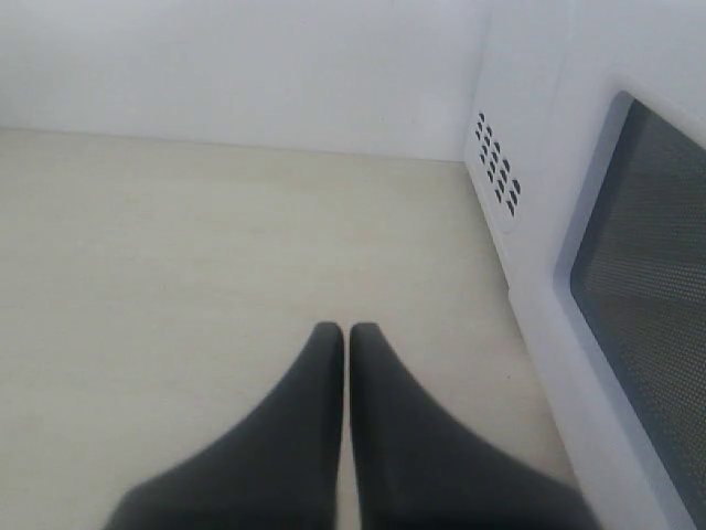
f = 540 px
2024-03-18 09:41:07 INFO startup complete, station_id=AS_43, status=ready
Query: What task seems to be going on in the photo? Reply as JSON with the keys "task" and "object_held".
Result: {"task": "unclear; the gripper is over an empty pale surface", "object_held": null}
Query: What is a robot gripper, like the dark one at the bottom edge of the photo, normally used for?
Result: It is normally used for grasping, holding and moving objects.
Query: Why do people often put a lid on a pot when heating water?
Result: A lid traps heat and steam, so the water boils sooner.
Query: From this vantage point, how far off is the surface at (375, 467)?
Result: The surface at (375, 467) sits about 6.4 cm away.
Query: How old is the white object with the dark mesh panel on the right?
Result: I can't tell its age from the photo.
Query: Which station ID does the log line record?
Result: AS_43
